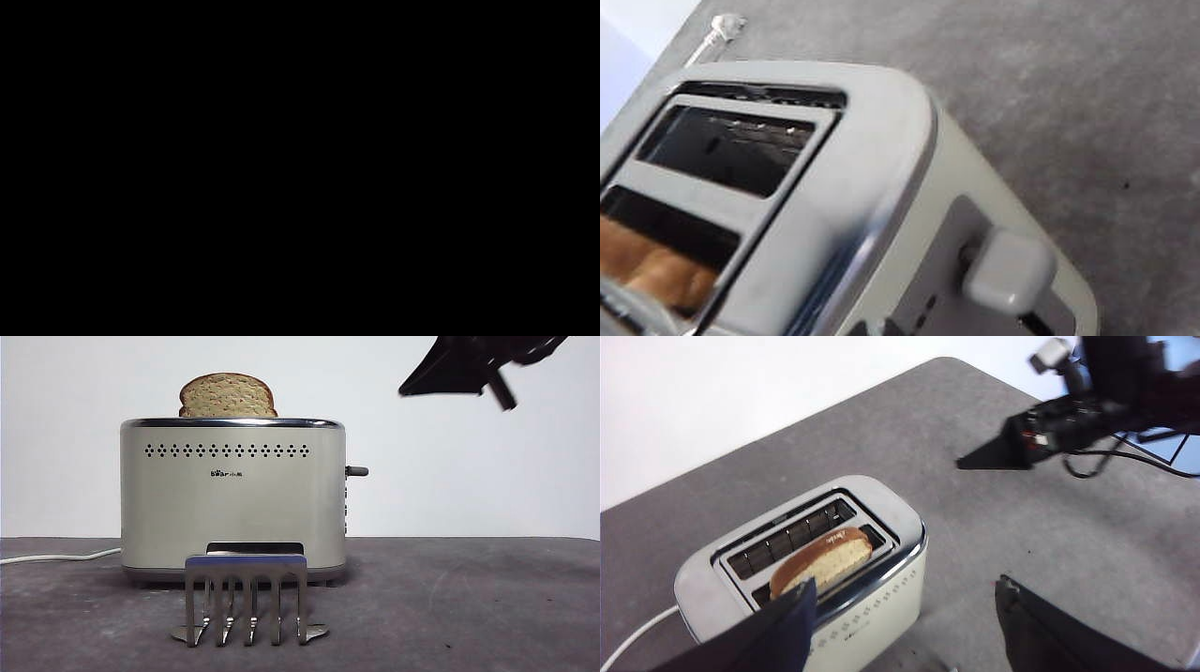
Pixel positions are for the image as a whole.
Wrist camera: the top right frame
width (the button at (1005, 272)) ... 2.6 centimetres
the button at (1005, 272) observed depth ... 22.0 centimetres
